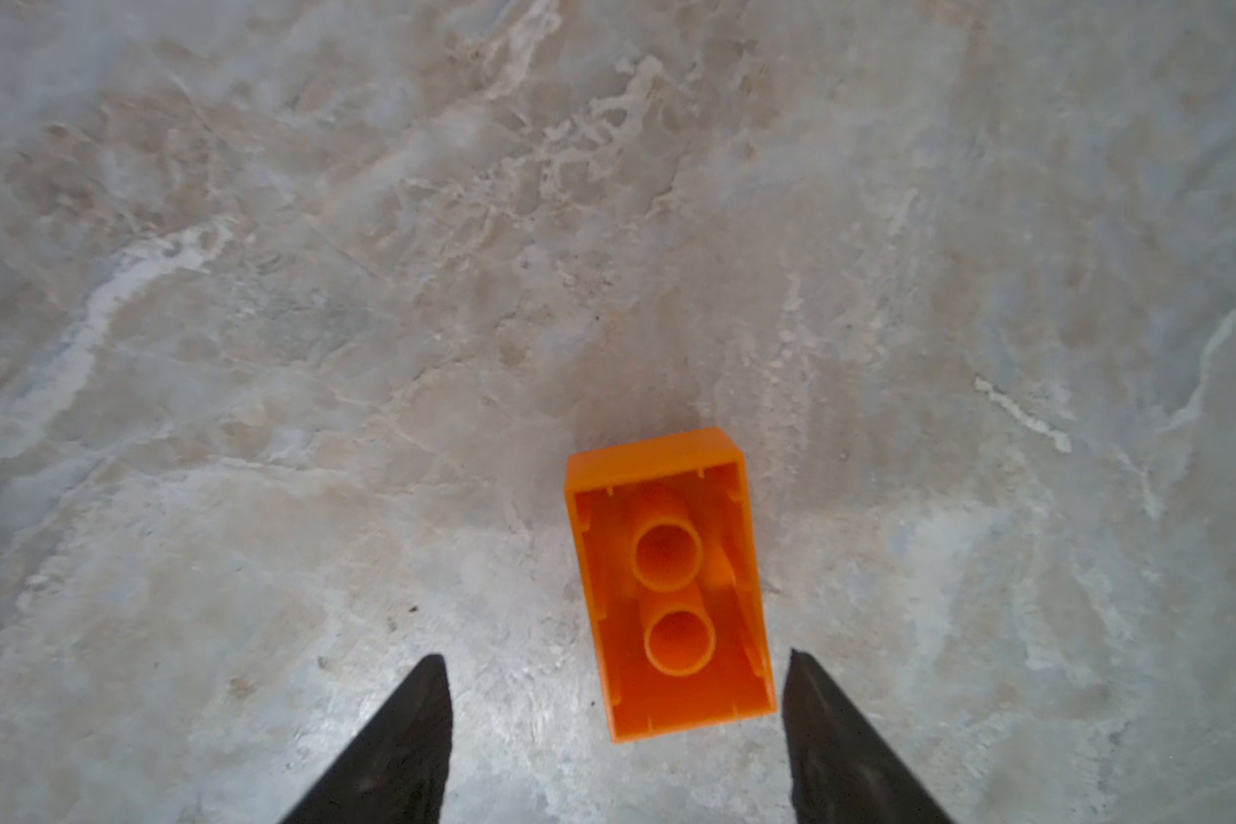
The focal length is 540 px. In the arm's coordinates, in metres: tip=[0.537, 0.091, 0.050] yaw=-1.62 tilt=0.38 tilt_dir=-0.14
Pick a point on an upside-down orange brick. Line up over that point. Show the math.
Upside-down orange brick: at (668, 586)
Going straight down, the gripper lands at: (609, 648)
Error right in the picture ~ 0.010 m
Error up in the picture ~ 0.013 m
Picture right, in the arm's axes = (cos(yaw), sin(yaw)) = (cos(-1.62), sin(-1.62)) = (-0.049, -0.999)
Picture up, in the arm's axes = (-sin(yaw), cos(yaw)) = (0.999, -0.049)
Move = error right * picture right + error up * picture up = 0.010 * (-0.049, -0.999) + 0.013 * (0.999, -0.049) = (0.012, -0.011) m
Target = tip + move = (0.537, 0.091) + (0.012, -0.011) = (0.549, 0.080) m
Distance to move = sqrt(0.012**2 + (-0.011)**2) = 0.016 m
Already lined up (within 0.02 m)? 0.016 < 0.02, so yes
